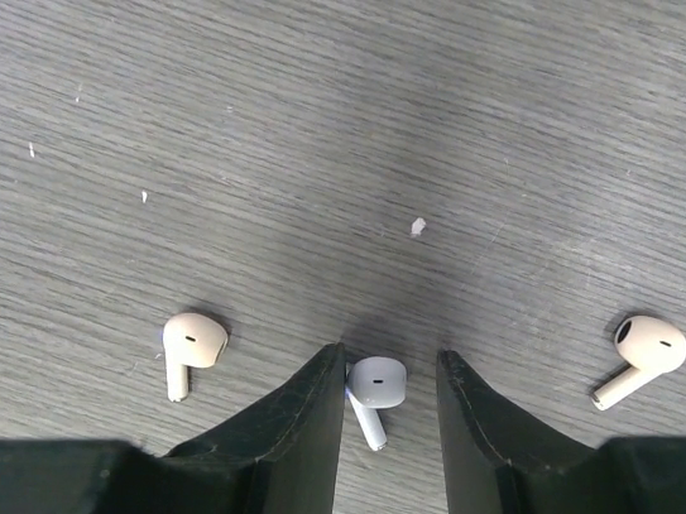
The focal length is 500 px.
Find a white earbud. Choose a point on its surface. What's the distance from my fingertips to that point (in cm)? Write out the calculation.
Where the fingertips would meet: pixel (388, 362), depth: about 14.9 cm
White earbud: pixel (377, 379), depth: about 14.4 cm
Forward = object depth - fingertip depth = 14.4 - 14.9 = -0.5 cm
Right of the fingertips: about -0.3 cm
Down from the fingertips: about 0.4 cm
Distance = sqrt(forward^2 + right^2 + down^2) = sqrt((-0.5)^2 + (-0.3)^2 + 0.4^2) = 0.7 cm
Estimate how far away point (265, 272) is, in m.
0.147
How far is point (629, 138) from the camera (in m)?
0.131
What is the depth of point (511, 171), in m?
0.135
